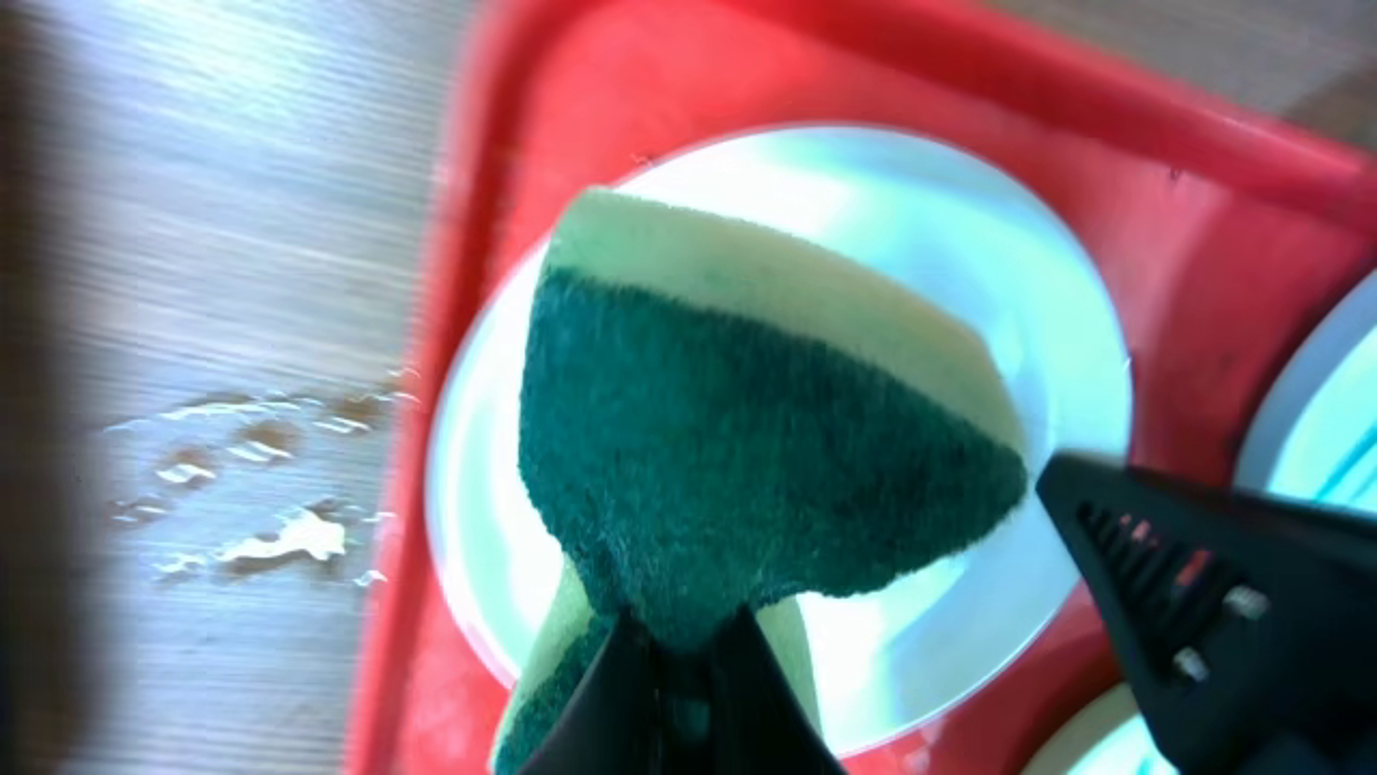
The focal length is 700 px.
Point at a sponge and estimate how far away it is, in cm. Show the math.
Location: (771, 442)
Opposite edges: (524, 479), (1009, 511)
Apparent size = sqrt((1009 - 524)**2 + (511 - 479)**2) = 486 px
Actual size ~ 5.9 cm
Depth = focal length * actual size / apparent size = 700 * 5.9 / 486 = 8.5 cm
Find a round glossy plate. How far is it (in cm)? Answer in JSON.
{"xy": [872, 192], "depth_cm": 17.2}
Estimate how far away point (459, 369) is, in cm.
18.0
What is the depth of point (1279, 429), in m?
0.202
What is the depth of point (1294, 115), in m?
0.191
